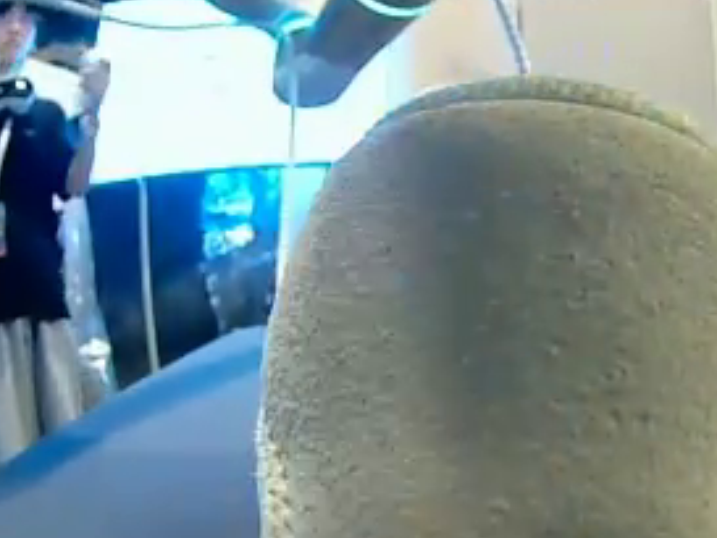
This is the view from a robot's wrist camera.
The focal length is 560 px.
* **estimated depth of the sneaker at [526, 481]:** 5.0 centimetres
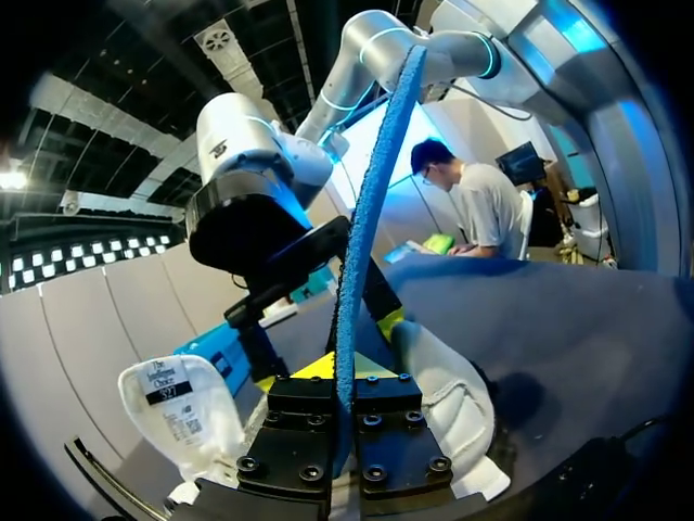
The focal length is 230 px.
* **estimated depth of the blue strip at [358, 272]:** 7.6 centimetres
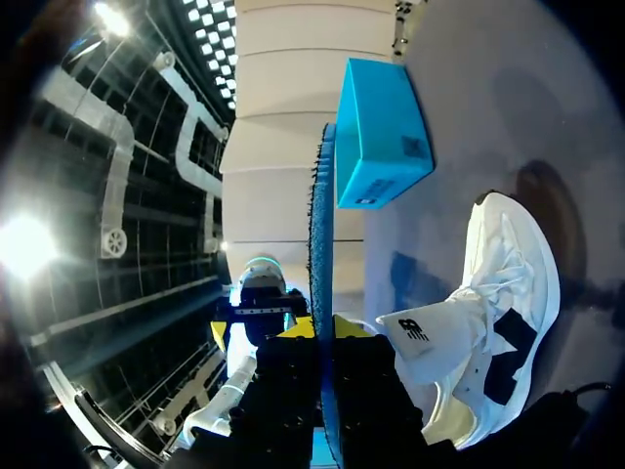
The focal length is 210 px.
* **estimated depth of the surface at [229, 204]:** 178.7 centimetres
